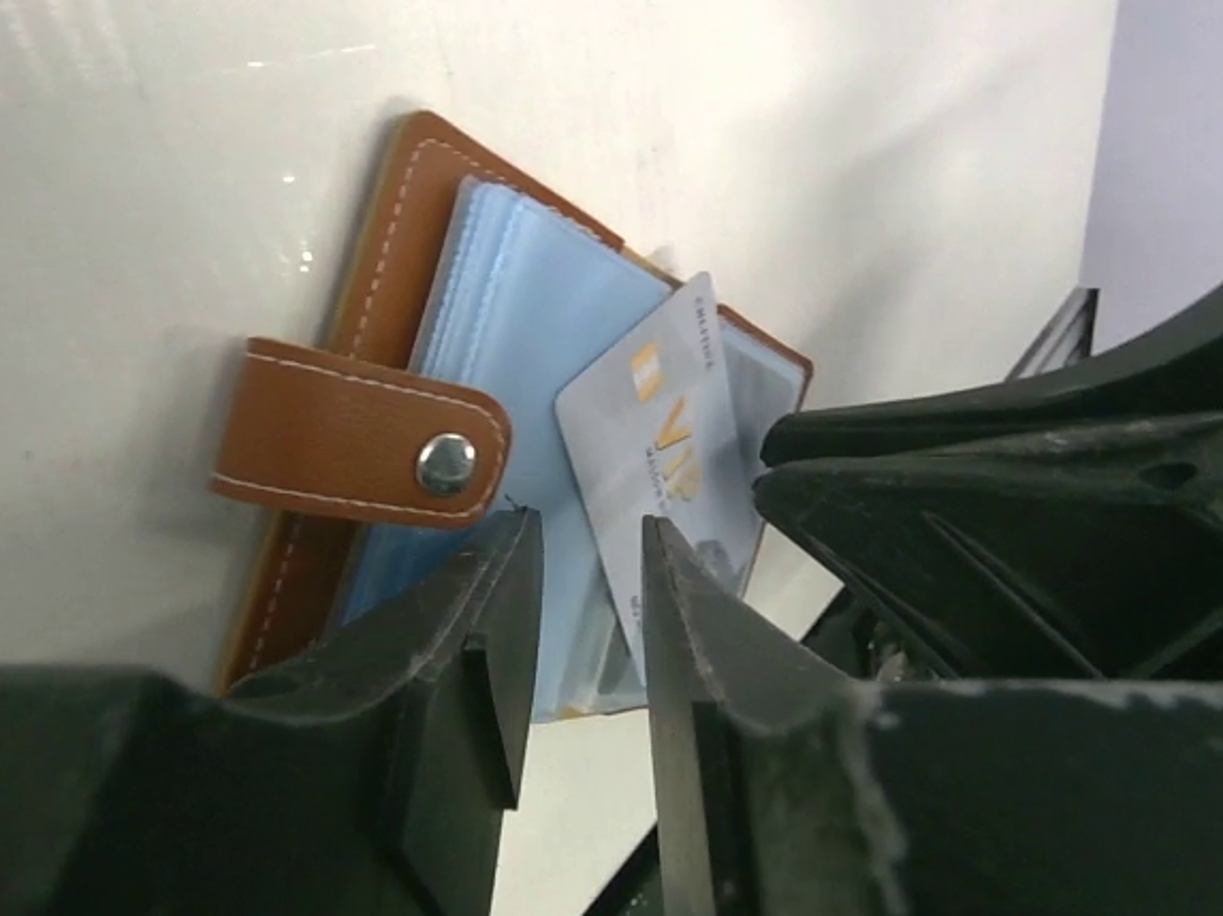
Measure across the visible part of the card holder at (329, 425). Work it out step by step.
Physical size: about 4.0 cm
Opposite edges: (258, 339), (486, 512)
Size in the image = sqrt((486 - 258)^2 + (512 - 339)^2) = 286 px
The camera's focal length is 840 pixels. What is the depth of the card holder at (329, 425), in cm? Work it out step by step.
Depth = focal length * physical size / size in the image = 840 * 4.0 / 286 = 11.7 cm
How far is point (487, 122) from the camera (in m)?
0.14
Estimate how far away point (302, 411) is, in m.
0.11
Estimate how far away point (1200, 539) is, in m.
0.15
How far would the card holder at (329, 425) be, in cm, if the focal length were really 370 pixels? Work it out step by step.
Depth = focal length * physical size / size in the image = 370 * 4.0 / 286 = 5.2 cm
